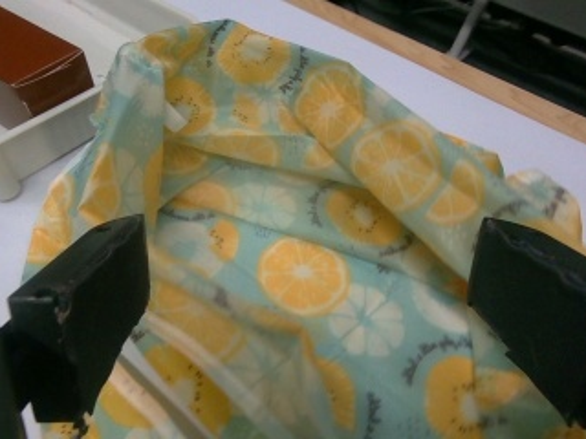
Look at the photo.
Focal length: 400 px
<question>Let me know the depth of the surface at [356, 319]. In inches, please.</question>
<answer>approx. 8.5 inches</answer>
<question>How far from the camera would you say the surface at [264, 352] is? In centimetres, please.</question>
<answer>approx. 16.3 centimetres</answer>
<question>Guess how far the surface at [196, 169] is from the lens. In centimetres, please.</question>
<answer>approx. 25.2 centimetres</answer>
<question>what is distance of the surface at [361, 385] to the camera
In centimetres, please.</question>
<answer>approx. 19.5 centimetres</answer>
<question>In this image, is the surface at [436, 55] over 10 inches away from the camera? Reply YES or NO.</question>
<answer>YES</answer>
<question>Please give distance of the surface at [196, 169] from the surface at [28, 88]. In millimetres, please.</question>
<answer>approx. 103 millimetres</answer>
